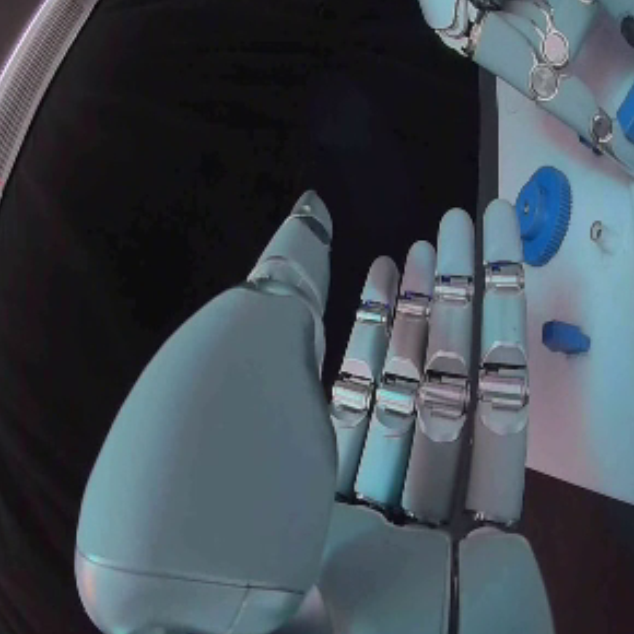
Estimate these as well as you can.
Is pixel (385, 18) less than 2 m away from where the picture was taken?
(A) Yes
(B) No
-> (A)
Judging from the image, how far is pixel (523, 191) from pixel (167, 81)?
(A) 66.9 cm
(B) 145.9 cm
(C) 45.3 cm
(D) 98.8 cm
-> (D)
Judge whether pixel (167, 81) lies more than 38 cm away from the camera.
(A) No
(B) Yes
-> (B)
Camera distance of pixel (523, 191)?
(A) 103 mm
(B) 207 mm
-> (B)
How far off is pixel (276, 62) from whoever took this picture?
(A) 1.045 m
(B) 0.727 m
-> (B)
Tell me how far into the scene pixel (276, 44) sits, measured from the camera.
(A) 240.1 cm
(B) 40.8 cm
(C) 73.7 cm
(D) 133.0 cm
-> (C)
